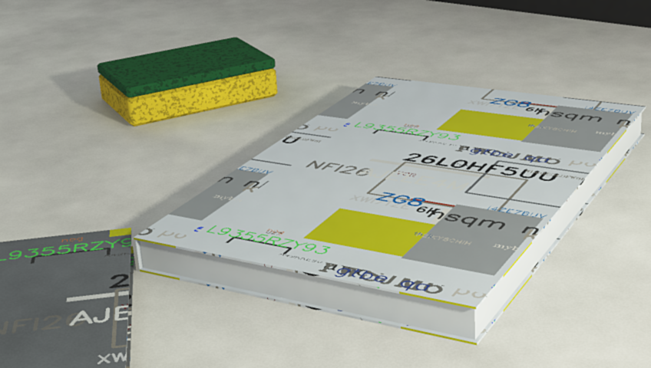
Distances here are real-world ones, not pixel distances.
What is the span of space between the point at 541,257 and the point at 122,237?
0.600 feet

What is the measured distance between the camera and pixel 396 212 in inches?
20.26

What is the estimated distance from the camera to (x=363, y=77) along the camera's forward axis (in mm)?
744

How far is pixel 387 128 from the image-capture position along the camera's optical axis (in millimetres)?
611

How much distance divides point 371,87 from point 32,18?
37.4 cm

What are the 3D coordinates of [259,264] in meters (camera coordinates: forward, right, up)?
(0.478, -0.027, -0.033)

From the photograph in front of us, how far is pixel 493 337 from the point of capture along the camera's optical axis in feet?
1.460

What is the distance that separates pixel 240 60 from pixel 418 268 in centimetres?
28.3

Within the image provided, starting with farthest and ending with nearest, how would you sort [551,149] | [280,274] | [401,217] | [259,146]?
[259,146] → [551,149] → [401,217] → [280,274]

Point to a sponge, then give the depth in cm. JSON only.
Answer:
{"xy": [186, 80], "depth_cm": 68.9}

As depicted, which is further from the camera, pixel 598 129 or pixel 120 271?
pixel 598 129

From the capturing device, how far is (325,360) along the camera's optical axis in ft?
1.434

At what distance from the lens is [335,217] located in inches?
20.24

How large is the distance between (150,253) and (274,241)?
2.19 inches

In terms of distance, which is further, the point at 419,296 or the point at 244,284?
the point at 244,284

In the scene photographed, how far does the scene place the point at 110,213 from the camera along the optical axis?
0.573 meters

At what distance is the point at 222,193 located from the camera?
546 millimetres

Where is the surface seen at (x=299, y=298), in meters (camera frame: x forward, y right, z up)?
(0.477, -0.010, -0.046)
